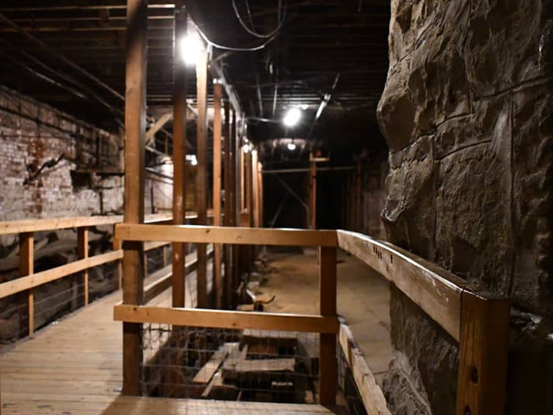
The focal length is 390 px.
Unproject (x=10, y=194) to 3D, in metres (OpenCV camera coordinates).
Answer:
(-5.00, -0.25, 6.89)

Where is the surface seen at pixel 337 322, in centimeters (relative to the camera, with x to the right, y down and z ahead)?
(35, 68, 236)

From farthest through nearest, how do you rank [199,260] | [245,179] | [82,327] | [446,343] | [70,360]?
[245,179]
[199,260]
[82,327]
[70,360]
[446,343]

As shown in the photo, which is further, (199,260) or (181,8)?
(199,260)

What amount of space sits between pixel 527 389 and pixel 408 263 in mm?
439

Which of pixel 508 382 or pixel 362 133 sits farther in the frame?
pixel 362 133

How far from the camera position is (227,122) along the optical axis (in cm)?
715

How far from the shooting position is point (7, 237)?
6539mm

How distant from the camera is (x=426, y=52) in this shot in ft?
4.51

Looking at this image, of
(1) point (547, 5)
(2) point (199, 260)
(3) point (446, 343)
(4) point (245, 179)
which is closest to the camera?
(1) point (547, 5)

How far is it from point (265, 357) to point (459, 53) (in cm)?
432

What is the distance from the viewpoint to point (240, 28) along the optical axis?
5.08m

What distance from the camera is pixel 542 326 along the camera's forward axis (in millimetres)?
795

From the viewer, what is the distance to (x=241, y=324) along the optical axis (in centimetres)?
240

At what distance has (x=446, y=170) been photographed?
4.13 feet

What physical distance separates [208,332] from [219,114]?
3255 millimetres

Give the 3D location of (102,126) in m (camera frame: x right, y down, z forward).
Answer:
(-4.86, -2.27, 10.45)

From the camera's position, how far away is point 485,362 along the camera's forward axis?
801 millimetres

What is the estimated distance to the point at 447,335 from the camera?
1.17m

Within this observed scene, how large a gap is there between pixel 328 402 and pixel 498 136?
1.96 meters

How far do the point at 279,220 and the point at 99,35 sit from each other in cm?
1443

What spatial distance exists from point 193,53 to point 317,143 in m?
8.60

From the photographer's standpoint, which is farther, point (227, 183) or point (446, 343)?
point (227, 183)
